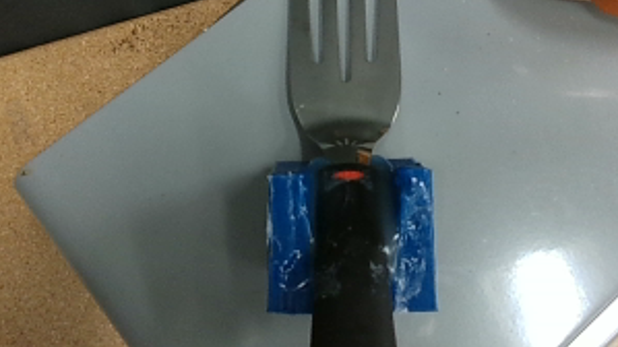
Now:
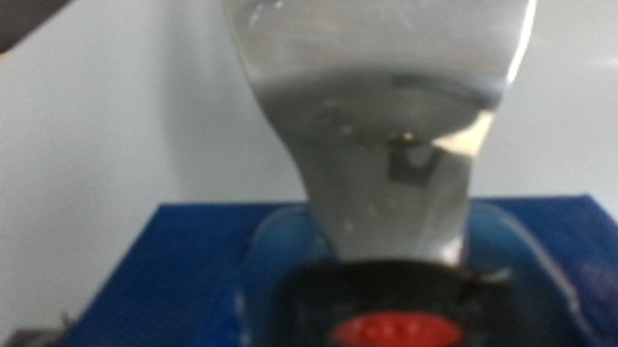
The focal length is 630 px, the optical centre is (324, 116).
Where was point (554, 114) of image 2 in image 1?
[542, 132]
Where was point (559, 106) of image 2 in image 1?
[545, 127]
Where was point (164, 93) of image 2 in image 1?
[273, 101]
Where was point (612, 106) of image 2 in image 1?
[581, 129]
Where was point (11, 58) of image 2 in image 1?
[163, 69]
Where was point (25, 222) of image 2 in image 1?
[176, 185]
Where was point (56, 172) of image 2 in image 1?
[197, 152]
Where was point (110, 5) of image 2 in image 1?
[234, 35]
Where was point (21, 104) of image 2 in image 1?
[171, 102]
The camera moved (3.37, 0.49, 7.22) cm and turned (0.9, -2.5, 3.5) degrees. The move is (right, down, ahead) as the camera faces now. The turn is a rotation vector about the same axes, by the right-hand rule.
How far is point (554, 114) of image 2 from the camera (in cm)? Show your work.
Match in image 1: (542, 132)
Lens distortion: small
Corrected for the turn = (542, 132) rotated by (-0.9, 2.5, -3.5) degrees = (574, 128)
Parallax in x = 574 - 554 = 20 px
Pixels from centre = 574 - 324 = 250 px
Depth = (focal length * move right - pixels from centre * move ahead) / parallax = (630 * 3.37 - 250 * 7.22) / 20 = (2123.1 - 1805) / 20 = 318.1 / 20 = 15.9 cm
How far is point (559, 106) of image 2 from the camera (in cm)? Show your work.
Match in image 1: (545, 127)
Lens distortion: small
Corrected for the turn = (545, 127) rotated by (-0.9, 2.5, -3.5) degrees = (577, 123)
Parallax in x = 577 - 559 = 18 px
Pixels from centre = 577 - 324 = 253 px
Depth = (focal length * move right - pixels from centre * move ahead) / parallax = (630 * 3.37 - 253 * 7.22) / 18 = (2123.1 - 1826.66) / 18 = 296.44 / 18 = 16.5 cm
